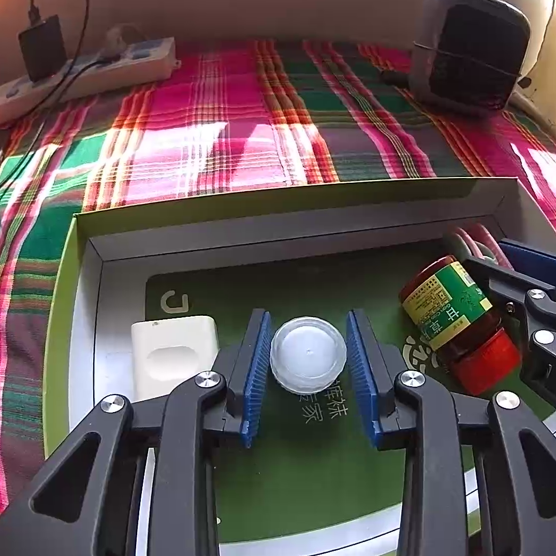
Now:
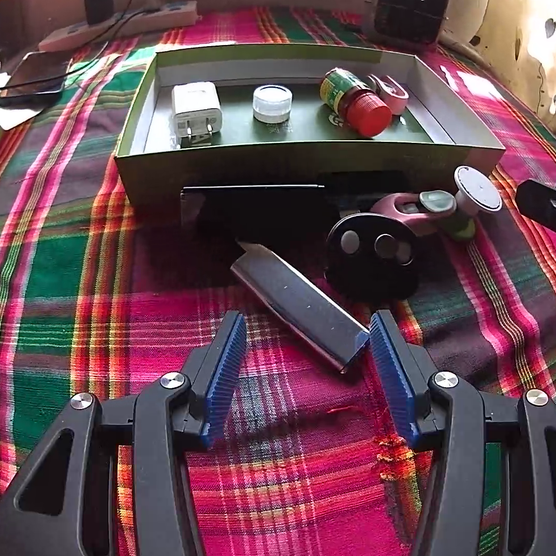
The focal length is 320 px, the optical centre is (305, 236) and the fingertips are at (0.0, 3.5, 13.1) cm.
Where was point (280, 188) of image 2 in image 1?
out of view
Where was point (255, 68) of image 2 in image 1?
[270, 226]
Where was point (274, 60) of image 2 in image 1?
[300, 217]
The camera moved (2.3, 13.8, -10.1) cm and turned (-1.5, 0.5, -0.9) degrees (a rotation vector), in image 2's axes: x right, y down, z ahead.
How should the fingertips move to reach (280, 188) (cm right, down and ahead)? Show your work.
Same point in image 1: out of view, so can't triangulate
Depth by eye ≈ 14.3 cm
Right of the camera = (x − centre x) × depth / focal length = (280 − 305) × 14.3 / 320 = -1.1 cm
Down from the camera = (y − centre y) × depth / focal length = (188 − 236) × 14.3 / 320 = -2.1 cm
Offset = (right, down, depth) − fingertips = (-1.1, -2.1, 14.3) − (0.0, 3.5, 13.1) = (-1.1, -5.6, 1.2) cm
If I closed now, would that point be between the fingertips? no
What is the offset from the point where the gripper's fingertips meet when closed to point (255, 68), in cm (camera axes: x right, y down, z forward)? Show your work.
Same point in image 1: (270, 226)
Lens distortion: too large to triangulate
Depth by eye ≈ 24.6 cm
Right of the camera ≈ -4.3 cm
Down from the camera ≈ -14.5 cm
Offset = (right, down, depth) − fingertips = (-4.3, -14.5, 24.6) − (0.0, 3.5, 13.1) = (-4.3, -18.0, 11.5) cm
If I closed now, would that point be between the fingertips? no
